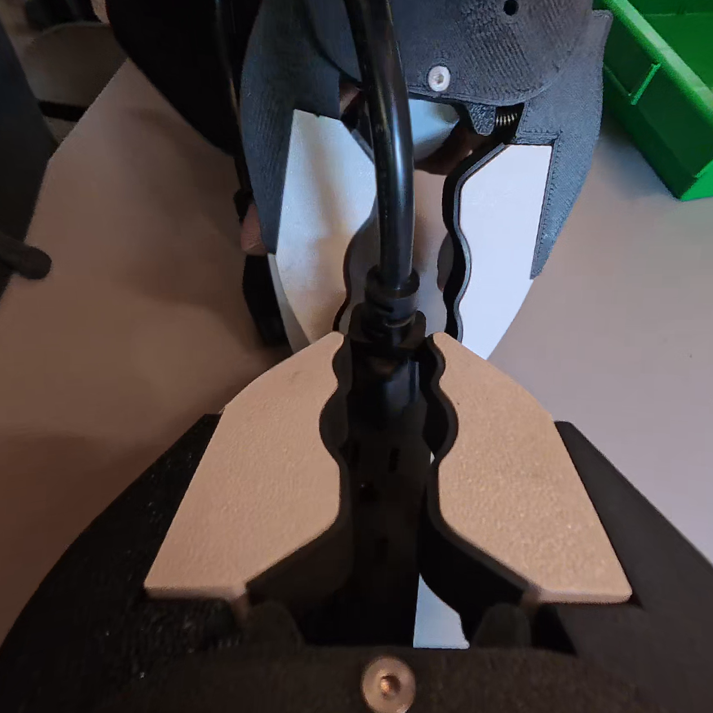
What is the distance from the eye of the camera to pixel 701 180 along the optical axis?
24.0 centimetres

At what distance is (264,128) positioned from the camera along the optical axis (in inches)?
5.00

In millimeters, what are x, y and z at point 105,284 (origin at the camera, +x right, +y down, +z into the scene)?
(-107, -30, 206)

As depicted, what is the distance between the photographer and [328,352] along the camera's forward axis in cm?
11.7

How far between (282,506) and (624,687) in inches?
2.03

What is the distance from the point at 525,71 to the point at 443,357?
0.08 meters

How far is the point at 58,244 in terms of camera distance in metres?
0.21

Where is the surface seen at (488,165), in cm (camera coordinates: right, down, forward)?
(3.9, -5.6, 13.2)

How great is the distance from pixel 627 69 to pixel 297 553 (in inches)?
12.50

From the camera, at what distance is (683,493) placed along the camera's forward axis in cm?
17.6

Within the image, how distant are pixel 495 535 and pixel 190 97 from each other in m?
0.27

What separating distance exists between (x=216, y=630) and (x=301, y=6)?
134 mm

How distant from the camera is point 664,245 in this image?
242 mm

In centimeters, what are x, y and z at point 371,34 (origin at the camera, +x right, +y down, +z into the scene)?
(0.3, -6.3, 9.1)

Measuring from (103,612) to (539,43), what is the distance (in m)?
0.15

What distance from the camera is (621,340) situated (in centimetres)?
21.0

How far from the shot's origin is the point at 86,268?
8.27 inches

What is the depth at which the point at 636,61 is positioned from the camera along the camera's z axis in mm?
248
